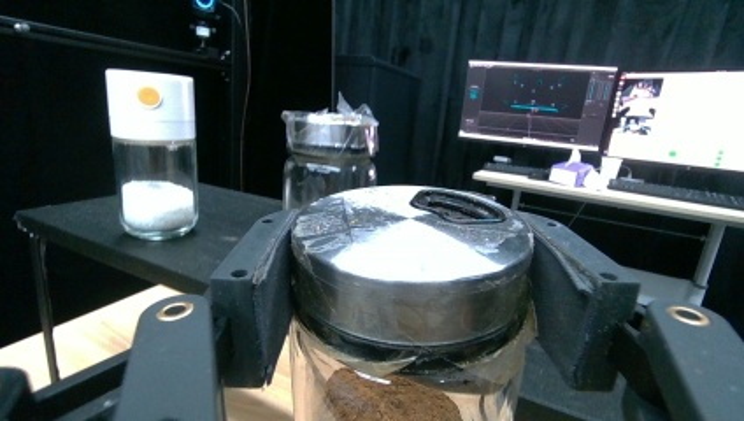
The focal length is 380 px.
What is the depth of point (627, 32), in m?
1.666
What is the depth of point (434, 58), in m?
2.080
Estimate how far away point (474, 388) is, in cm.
7.3
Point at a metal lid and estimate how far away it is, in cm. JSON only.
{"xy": [411, 253], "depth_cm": 7.4}
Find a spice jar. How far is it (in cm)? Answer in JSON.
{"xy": [332, 139], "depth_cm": 21.7}
